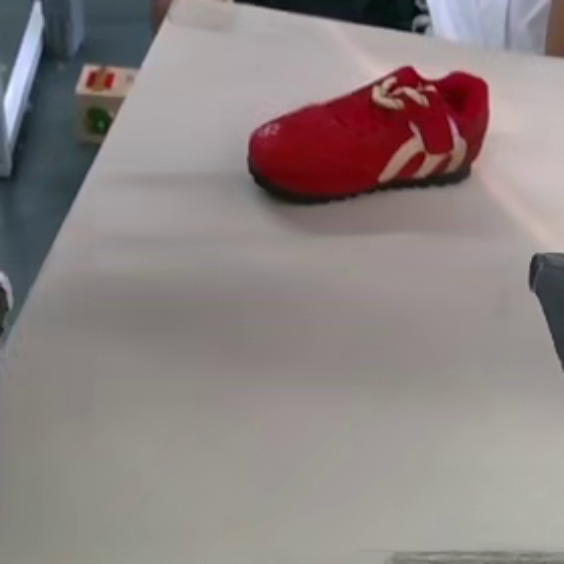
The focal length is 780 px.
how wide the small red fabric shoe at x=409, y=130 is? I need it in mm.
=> 66mm
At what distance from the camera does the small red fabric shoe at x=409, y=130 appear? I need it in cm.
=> 47.9cm
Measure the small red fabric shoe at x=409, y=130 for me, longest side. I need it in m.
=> 0.152m
